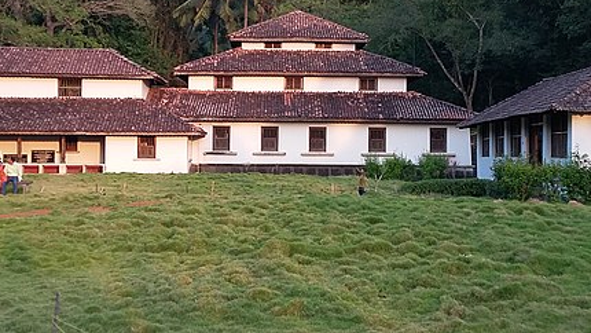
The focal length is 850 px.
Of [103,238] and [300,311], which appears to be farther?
[103,238]

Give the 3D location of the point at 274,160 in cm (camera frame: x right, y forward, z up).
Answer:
(-94, 3747, 28)

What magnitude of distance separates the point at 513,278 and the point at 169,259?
570 cm

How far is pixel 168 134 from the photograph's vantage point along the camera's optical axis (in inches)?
1337

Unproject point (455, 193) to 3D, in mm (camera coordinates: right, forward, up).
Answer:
(4547, 23989, -757)

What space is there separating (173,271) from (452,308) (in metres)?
4.64

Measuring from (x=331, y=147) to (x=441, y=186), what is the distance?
12.8 m

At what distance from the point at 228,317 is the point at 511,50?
3467cm

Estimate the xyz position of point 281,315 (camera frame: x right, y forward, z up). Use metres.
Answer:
(-0.18, 10.67, -1.86)

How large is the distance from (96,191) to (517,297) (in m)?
15.2

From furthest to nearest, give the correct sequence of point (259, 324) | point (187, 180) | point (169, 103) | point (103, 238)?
1. point (169, 103)
2. point (187, 180)
3. point (103, 238)
4. point (259, 324)

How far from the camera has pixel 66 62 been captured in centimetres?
3659

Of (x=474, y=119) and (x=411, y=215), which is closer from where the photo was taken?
(x=411, y=215)

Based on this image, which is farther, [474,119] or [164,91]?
[164,91]

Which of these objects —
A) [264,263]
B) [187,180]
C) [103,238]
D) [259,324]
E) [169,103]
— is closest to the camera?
[259,324]

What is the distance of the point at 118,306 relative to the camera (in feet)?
36.3

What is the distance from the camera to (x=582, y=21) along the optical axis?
3908 centimetres

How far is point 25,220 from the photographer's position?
17473 mm

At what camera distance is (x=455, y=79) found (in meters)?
48.0

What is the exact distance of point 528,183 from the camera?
21.1 metres

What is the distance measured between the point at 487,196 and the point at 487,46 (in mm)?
21400

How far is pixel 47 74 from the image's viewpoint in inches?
1406

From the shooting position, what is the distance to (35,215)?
18.4 m
